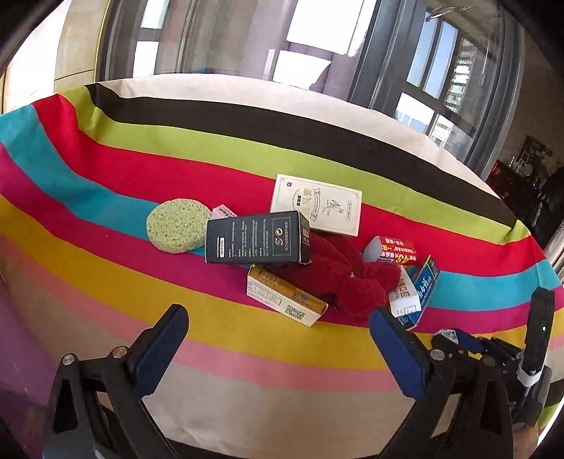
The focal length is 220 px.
Query: Estimate the distance between the camera and the green round sponge at pixel <176, 224>.
Result: about 21.2 cm
Query: How far back from the lens is the white box at pixel <317, 204>?
Result: about 21.9 cm
Query: I'd like the distance from the camera to the gold-and-white box at pixel <283, 296>.
Result: about 16.4 cm
Query: Can you estimate how far the black box at pixel <257, 238> is from the white box at pixel <317, 204>?
Result: about 8.7 cm
Query: Between point <254, 358> and the red fluffy cloth at pixel <338, 279>, what's closest to the camera?
Result: point <254, 358>
